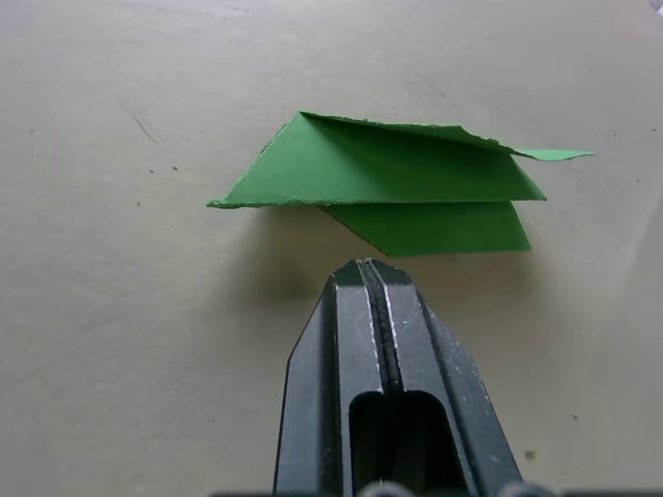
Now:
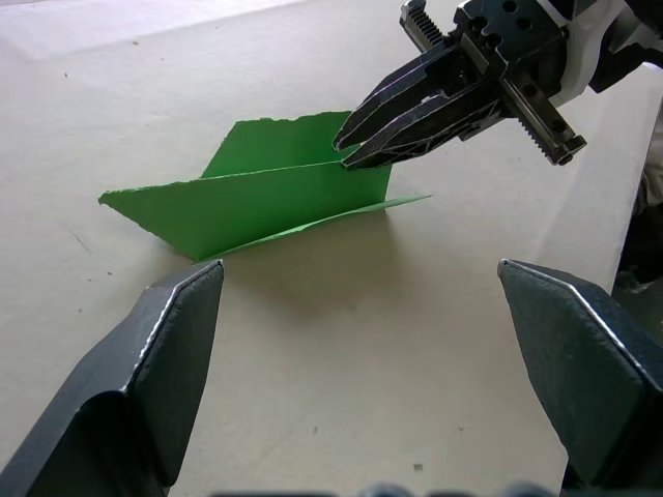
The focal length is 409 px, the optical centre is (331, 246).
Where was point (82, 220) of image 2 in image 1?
[145, 103]
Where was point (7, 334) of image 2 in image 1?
[48, 216]
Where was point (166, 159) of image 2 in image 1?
[244, 58]
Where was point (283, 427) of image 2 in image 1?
hidden
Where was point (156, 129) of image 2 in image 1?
[234, 26]
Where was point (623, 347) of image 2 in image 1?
on the gripper
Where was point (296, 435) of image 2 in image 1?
hidden
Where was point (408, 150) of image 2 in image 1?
moved
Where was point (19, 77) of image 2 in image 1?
out of view
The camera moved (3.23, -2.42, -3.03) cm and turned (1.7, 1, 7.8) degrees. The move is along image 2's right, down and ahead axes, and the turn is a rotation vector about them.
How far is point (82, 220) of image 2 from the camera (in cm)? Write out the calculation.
In image 1: (145, 103)
Lens distortion: small
With the camera's turn undone = (145, 103) rotated by (-1.7, -1, -7.8) degrees = (121, 142)
Parallax in y = 142 - 220 = -78 px
Pixels from centre = 142 - 246 = -104 px
Depth = (focal length * move down - pixels from centre * move ahead) / parallax = (409 * (-2.42) - (-104) * (-3.03)) / (-78) = (-989.78 - 315.12) / (-78) = -1304.9 / (-78) = 16.7 cm
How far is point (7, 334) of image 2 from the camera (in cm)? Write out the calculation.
In image 1: (48, 216)
Lens distortion: small
With the camera's turn undone = (48, 216) rotated by (-1.7, -1, -7.8) degrees = (37, 267)
Parallax in y = 267 - 334 = -67 px
Pixels from centre = 267 - 246 = 21 px
Depth = (focal length * move down - pixels from centre * move ahead) / parallax = (409 * (-2.42) - 21 * (-3.03)) / (-67) = (-989.78 - (-63.63)) / (-67) = -926.15 / (-67) = 13.8 cm
